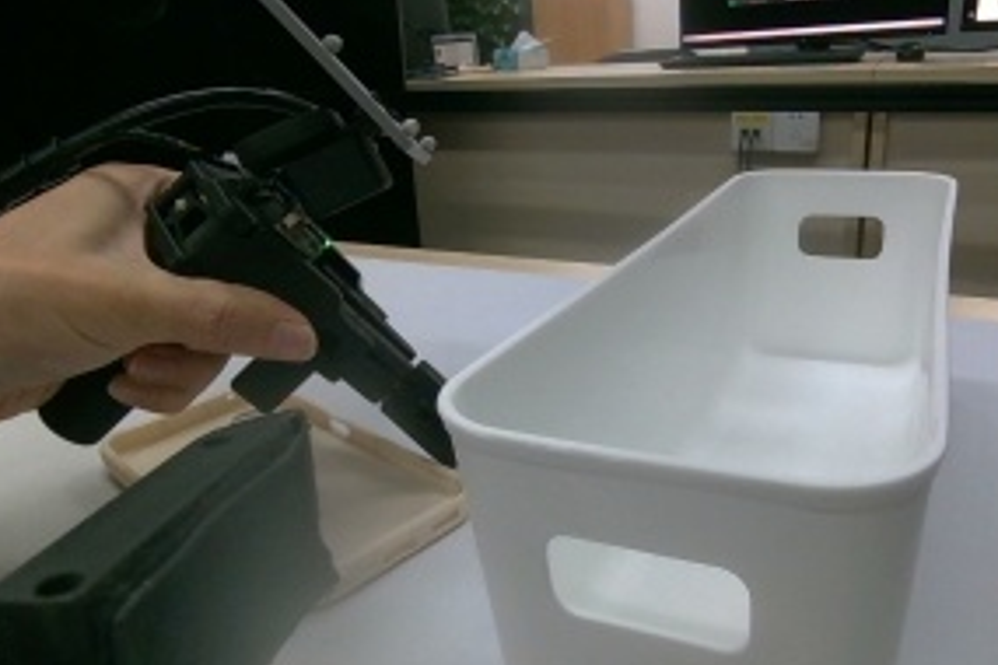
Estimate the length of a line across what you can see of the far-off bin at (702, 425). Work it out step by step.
True size ≈ 8.7 cm
Edges: (464, 475), (926, 491)
Apparent size = sqrt((926 - 464)^2 + (491 - 475)^2) = 462 px
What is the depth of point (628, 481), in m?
0.136
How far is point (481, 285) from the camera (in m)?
0.542
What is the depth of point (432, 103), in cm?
138.0
